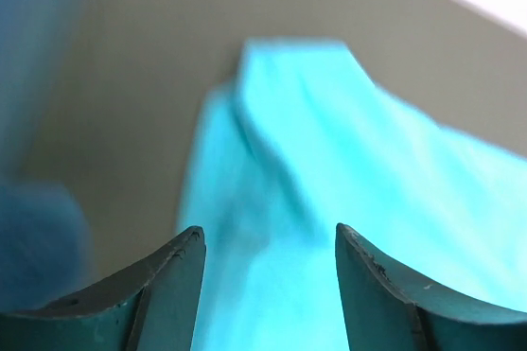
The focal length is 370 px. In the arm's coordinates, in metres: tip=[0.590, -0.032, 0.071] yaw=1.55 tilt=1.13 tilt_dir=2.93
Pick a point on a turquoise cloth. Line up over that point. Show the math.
Turquoise cloth: pixel (306, 149)
Spot straight below the gripper: (241, 241)
Error right in the picture ≈ 0.035 m
Error up in the picture ≈ 0.051 m
Picture right, in the arm's axes = (cos(yaw), sin(yaw)) = (cos(1.55), sin(1.55)) = (0.021, 1.000)
Picture up, in the arm's axes = (-sin(yaw), cos(yaw)) = (-1.000, 0.021)
Move = error right × picture right + error up × picture up = 0.035 × (0.021, 1.000) + 0.051 × (-1.000, 0.021) = (-0.050, 0.036) m
Target = tip + move = (0.590, -0.032) + (-0.050, 0.036) = (0.540, 0.004) m
Distance to move = √((-0.050)² + 0.036²) = 0.062 m
Already lined up (within 0.02 m)? 0.062 ≥ 0.02, so no
